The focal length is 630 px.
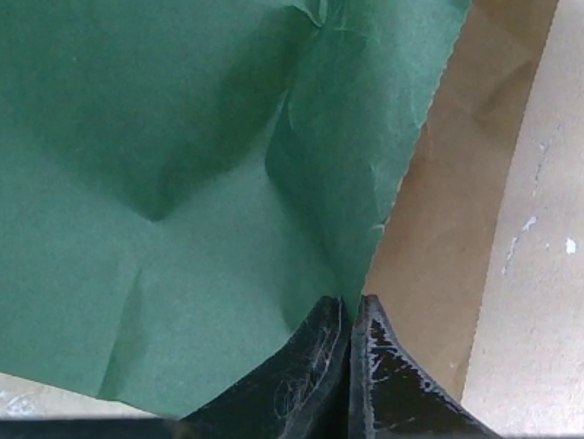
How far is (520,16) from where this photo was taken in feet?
0.908

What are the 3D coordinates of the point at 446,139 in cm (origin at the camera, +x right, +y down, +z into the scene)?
(6.8, -3.5, 26.9)

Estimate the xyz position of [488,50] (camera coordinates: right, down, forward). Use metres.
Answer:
(0.090, -0.077, 0.275)

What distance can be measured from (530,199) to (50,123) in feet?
0.687

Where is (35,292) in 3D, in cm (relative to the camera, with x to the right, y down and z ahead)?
(-10.8, 3.1, 28.6)

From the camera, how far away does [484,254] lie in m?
0.277

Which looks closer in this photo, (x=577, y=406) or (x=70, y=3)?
(x=70, y=3)

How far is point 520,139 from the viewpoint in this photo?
282 millimetres

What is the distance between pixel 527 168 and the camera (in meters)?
0.281

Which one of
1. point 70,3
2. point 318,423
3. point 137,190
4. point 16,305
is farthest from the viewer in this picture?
point 16,305

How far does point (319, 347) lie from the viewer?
0.351 ft

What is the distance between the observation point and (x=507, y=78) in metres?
0.277

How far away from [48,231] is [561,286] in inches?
8.94

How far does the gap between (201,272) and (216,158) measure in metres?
0.049

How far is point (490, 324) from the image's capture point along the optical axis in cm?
28.1

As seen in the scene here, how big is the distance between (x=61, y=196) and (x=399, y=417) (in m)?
0.228

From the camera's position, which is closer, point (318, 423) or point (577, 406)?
point (318, 423)

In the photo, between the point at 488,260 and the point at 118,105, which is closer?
the point at 118,105

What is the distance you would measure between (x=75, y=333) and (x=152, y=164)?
0.277 feet

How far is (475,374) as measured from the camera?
0.281 metres

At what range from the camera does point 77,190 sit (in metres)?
0.274

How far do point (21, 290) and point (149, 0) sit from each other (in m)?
0.136

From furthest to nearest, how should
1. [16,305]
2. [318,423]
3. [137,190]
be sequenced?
[16,305] > [137,190] > [318,423]
